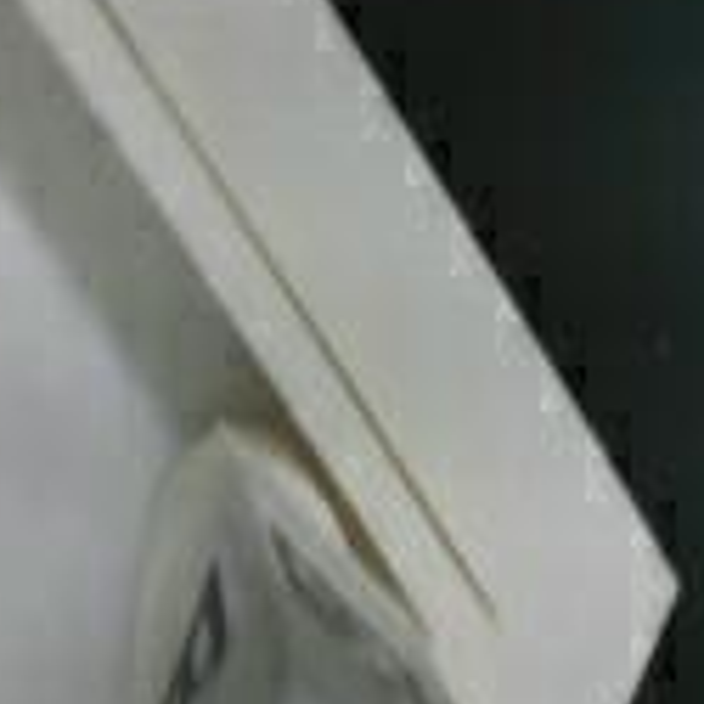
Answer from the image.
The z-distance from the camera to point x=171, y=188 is 11.8 centimetres.
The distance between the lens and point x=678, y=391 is 16.5 centimetres.
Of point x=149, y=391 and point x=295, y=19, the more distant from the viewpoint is point x=149, y=391.
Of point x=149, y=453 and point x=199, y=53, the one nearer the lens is point x=199, y=53.
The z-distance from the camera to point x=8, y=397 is 14.0 centimetres.
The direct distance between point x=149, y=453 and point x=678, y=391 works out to 9.4 centimetres.
